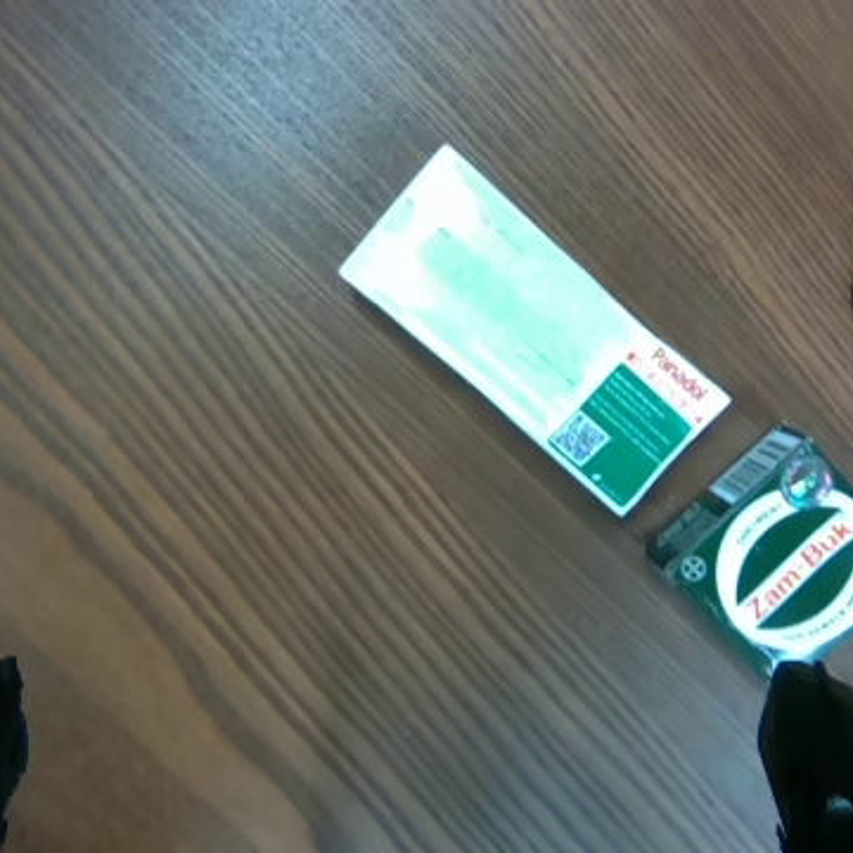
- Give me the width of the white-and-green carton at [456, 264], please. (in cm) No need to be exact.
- 5 cm
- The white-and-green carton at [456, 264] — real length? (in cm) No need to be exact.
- 12 cm
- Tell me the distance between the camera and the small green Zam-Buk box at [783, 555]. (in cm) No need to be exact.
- 25 cm
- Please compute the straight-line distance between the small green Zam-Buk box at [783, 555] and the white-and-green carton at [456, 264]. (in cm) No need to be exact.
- 14 cm
